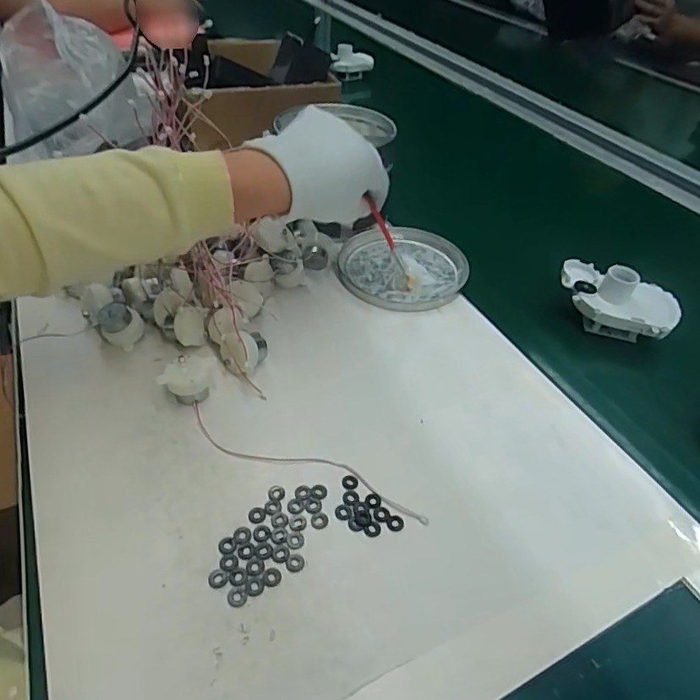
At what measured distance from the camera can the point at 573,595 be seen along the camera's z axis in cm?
30.1

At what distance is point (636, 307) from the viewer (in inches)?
18.19

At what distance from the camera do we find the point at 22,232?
11.73 inches

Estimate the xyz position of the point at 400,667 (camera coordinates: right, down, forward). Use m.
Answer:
(0.026, 0.165, 0.268)

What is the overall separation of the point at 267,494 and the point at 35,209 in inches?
8.67

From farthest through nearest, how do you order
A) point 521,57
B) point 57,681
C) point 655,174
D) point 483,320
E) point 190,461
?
point 521,57 > point 655,174 > point 483,320 > point 190,461 > point 57,681

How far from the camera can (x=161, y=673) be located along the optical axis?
0.256m

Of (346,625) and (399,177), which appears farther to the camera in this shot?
(399,177)

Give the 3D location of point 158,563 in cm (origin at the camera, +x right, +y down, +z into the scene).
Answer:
(-11.0, 12.3, 29.6)

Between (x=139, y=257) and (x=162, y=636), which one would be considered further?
(x=139, y=257)

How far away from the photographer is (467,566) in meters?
0.311

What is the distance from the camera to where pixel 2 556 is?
0.524 meters

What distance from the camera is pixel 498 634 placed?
0.282 meters

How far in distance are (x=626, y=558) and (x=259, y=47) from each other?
0.738 metres

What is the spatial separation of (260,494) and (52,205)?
0.215 m

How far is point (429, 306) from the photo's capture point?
0.490 m

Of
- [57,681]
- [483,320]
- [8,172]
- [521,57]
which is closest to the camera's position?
[57,681]

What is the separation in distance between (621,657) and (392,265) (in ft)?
1.228

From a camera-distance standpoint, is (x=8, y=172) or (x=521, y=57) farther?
(x=521, y=57)

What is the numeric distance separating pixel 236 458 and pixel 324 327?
0.151 meters

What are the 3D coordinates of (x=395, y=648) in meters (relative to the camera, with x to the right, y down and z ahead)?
(0.024, 0.159, 0.275)

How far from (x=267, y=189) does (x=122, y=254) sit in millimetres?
105

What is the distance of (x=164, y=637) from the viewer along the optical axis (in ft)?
0.878
